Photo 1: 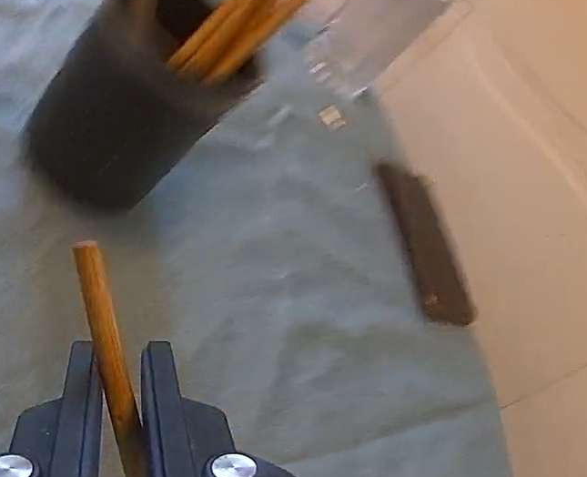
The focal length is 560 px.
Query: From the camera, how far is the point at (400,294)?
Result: Approximately 17.3 inches
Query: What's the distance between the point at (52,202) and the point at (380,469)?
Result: Approximately 9.6 inches
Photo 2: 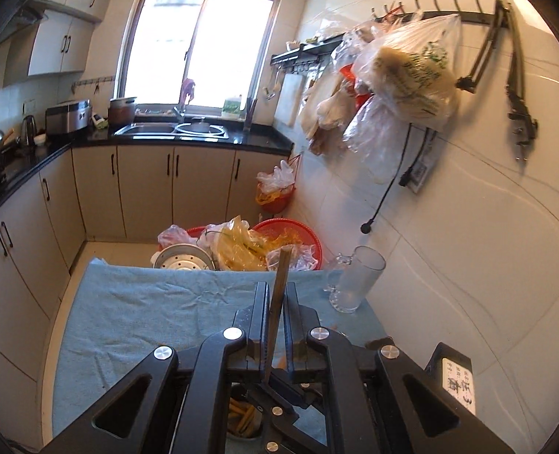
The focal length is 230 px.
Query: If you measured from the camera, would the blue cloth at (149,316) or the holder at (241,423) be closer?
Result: The holder
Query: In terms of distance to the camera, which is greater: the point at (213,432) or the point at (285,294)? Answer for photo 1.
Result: The point at (285,294)
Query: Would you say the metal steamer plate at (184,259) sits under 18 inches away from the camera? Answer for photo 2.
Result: No
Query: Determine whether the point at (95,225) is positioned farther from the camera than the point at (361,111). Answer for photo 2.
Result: Yes
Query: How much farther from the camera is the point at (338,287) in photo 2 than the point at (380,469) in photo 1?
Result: 7.2 inches
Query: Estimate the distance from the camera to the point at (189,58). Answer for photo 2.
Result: Approximately 51.3 inches
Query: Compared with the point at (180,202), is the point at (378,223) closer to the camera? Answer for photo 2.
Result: Yes
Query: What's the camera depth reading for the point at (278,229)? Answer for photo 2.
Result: Approximately 38.7 inches
